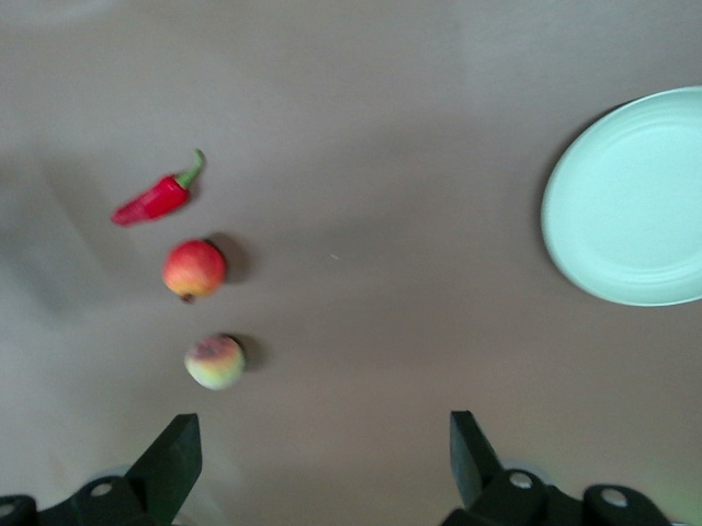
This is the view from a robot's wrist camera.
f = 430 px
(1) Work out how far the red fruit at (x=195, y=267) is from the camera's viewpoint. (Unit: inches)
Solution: 21.5
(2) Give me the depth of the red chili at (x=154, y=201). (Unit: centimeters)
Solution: 55.3
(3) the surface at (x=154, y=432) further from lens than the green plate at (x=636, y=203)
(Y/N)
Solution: Y
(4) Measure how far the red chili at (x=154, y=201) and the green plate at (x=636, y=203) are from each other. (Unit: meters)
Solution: 0.571
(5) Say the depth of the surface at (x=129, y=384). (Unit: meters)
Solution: 0.758
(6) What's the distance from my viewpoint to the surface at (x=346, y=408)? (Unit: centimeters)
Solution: 65.8
